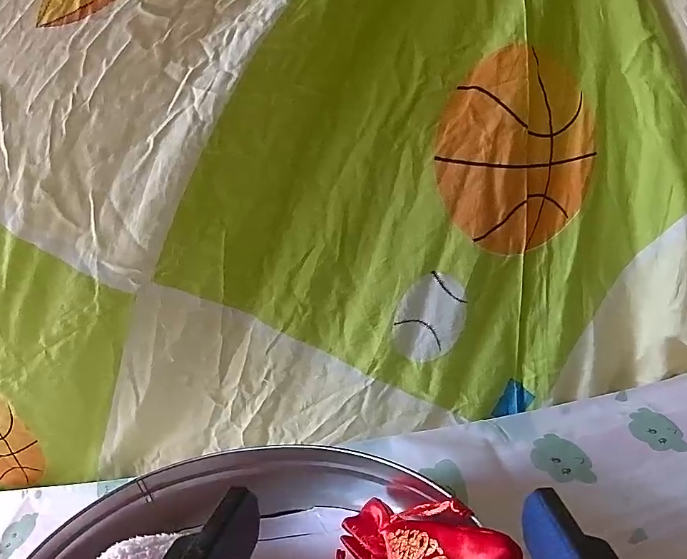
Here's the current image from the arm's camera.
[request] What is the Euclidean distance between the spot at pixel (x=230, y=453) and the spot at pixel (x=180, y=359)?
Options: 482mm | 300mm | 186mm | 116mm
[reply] 116mm
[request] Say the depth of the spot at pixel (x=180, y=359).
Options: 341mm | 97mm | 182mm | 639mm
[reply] 341mm
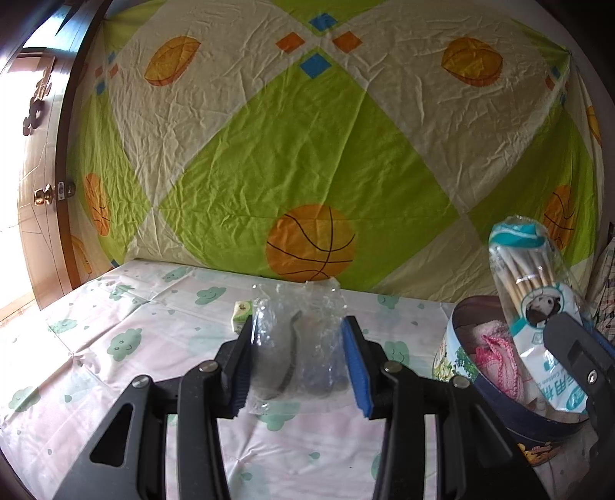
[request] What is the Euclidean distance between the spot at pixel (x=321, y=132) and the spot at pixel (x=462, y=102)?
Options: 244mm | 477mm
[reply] 244mm
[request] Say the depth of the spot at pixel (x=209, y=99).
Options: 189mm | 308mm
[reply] 308mm
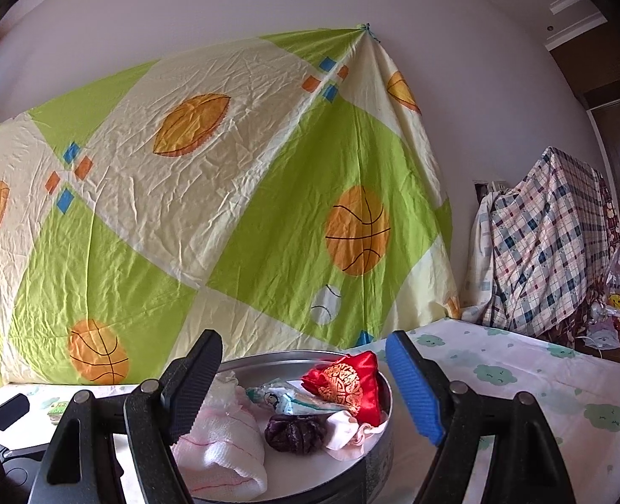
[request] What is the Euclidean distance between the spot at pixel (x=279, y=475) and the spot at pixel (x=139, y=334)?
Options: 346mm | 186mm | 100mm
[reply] 346mm
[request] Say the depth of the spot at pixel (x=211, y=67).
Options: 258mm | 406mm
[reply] 406mm
